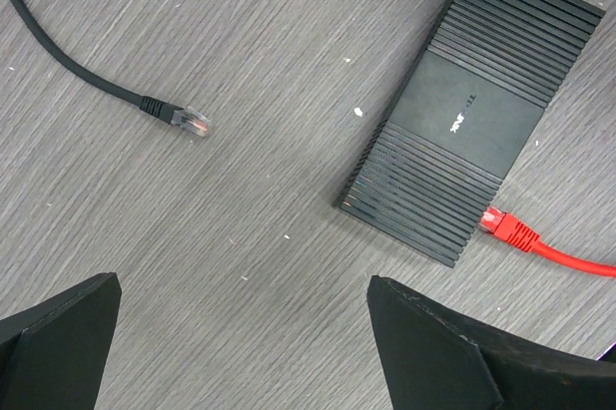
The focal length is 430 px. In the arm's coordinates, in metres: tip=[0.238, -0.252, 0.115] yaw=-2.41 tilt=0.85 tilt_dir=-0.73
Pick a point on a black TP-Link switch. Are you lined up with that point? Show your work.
Black TP-Link switch: pixel (507, 41)
Spot straight below the gripper: (265, 259)
Offset right in the picture: about 0.119 m
Offset up in the picture: about 0.109 m
Picture right, in the arm's axes = (cos(yaw), sin(yaw)) = (cos(-2.41), sin(-2.41)) = (-0.744, -0.668)
Picture up, in the arm's axes = (-sin(yaw), cos(yaw)) = (0.668, -0.744)
Move = offset right * picture right + offset up * picture up = 0.119 * (-0.744, -0.668) + 0.109 * (0.668, -0.744) = (-0.016, -0.161) m
Goal = tip + move = (0.238, -0.252) + (-0.016, -0.161) = (0.222, -0.413) m
Distance to move = sqrt((-0.016)^2 + (-0.161)^2) = 0.162 m
Lined up (within 0.02 m)? 0.162 >= 0.02, so no
